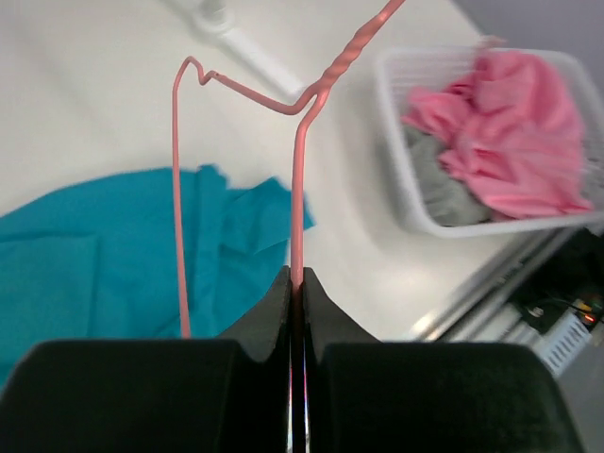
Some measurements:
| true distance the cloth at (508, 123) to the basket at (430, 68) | 12.9cm |
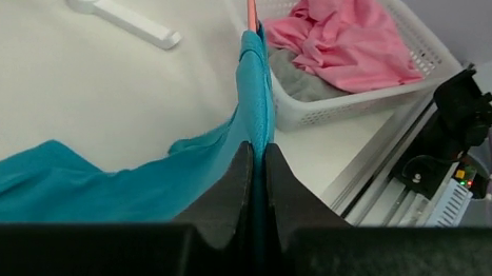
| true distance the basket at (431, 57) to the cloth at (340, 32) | 18.3cm |
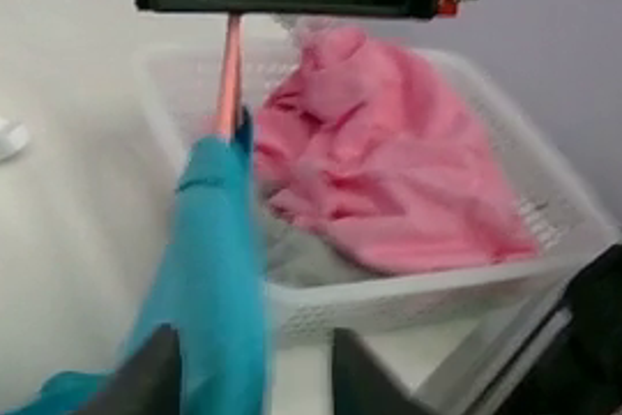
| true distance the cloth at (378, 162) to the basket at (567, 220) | 19.3cm |
